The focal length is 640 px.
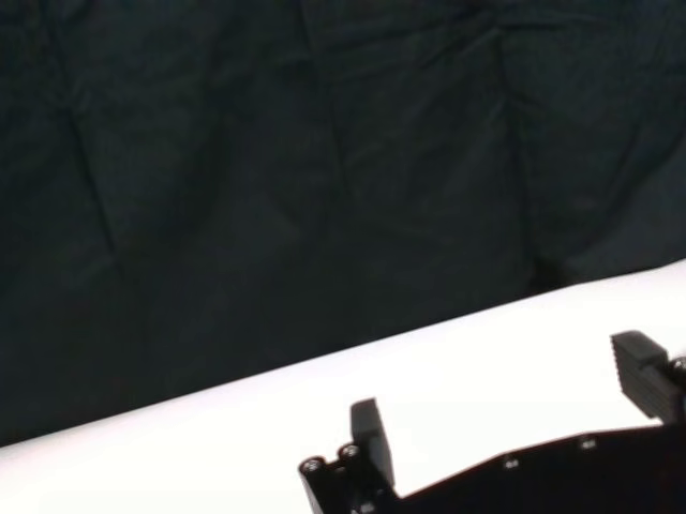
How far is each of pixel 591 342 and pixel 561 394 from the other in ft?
0.286

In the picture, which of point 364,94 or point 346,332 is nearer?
point 364,94

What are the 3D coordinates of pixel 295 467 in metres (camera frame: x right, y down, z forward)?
(-0.036, 0.128, 0.417)

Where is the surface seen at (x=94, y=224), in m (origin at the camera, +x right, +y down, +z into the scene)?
(-0.211, -0.037, 0.535)

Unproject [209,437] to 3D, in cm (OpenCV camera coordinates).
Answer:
(-10.8, 12.9, 49.7)

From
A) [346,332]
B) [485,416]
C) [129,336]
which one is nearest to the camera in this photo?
[485,416]

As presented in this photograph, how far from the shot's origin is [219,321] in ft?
1.894

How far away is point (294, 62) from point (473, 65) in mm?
160

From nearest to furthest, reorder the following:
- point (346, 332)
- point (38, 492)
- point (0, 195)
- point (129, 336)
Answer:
point (38, 492) → point (0, 195) → point (129, 336) → point (346, 332)

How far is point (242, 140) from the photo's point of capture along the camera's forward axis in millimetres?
539

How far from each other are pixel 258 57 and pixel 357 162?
11.7 centimetres

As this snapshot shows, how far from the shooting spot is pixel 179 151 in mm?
531

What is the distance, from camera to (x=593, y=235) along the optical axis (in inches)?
24.37

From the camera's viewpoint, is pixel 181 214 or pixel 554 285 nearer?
pixel 181 214

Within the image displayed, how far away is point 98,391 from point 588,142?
495mm

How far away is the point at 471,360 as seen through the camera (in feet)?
1.685

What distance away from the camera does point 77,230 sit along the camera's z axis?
0.535m

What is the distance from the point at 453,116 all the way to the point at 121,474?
398mm

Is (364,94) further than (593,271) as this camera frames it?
No

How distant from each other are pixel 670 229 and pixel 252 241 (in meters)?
0.390

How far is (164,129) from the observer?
0.524m

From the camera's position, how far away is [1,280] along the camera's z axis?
53.4cm

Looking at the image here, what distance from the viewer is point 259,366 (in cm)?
59.8
